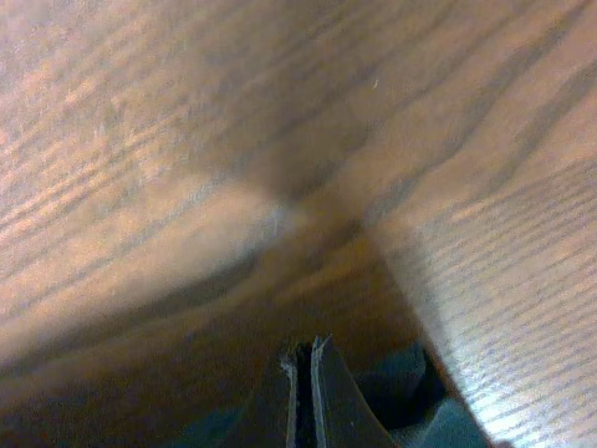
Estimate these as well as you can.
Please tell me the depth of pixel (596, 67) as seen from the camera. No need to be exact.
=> roughly 14 cm
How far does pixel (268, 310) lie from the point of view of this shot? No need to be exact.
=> roughly 17 cm
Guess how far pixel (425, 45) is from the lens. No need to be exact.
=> roughly 15 cm
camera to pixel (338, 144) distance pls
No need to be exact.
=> roughly 16 cm
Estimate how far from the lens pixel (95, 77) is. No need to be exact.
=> roughly 17 cm
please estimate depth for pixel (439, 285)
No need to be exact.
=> roughly 16 cm
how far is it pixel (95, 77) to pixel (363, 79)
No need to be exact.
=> roughly 11 cm
